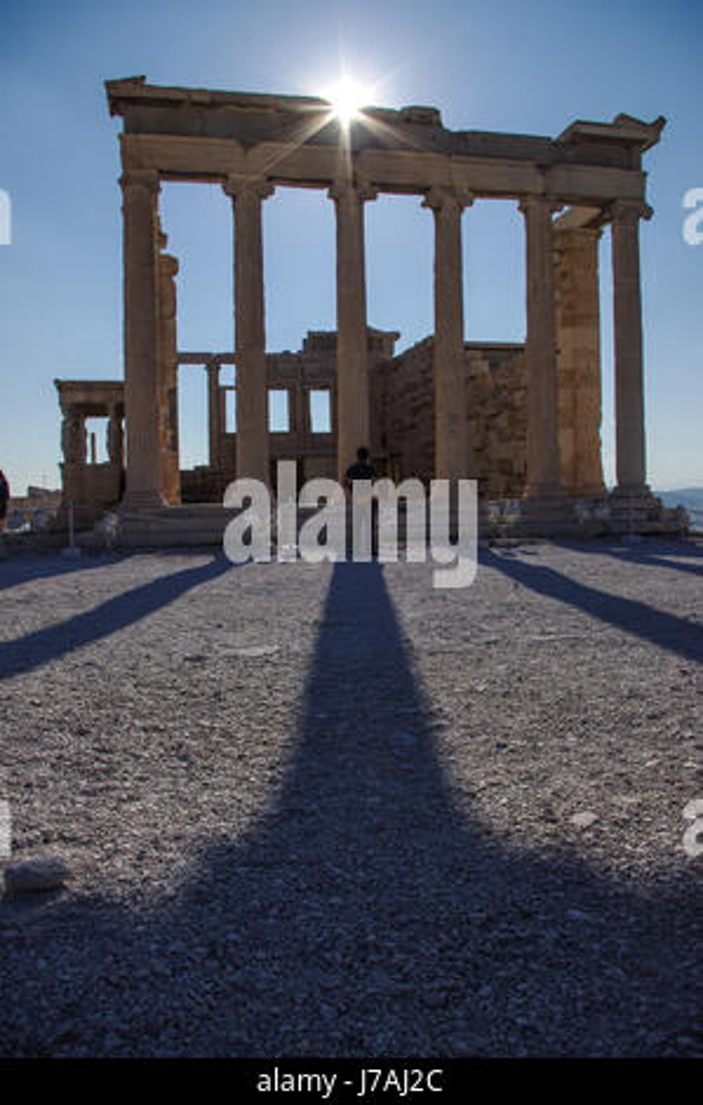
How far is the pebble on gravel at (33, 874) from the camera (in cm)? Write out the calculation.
Opposite edges: (4, 877), (70, 875)
Actual span ≈ 17.6 cm
Span in the image = √((70 - 4)² + (877 - 875)²) = 66 px
Focal length ≈ 760 px
Depth = focal length · actual span / span in the image = 760 · 17.6 / 66 = 202.7 cm
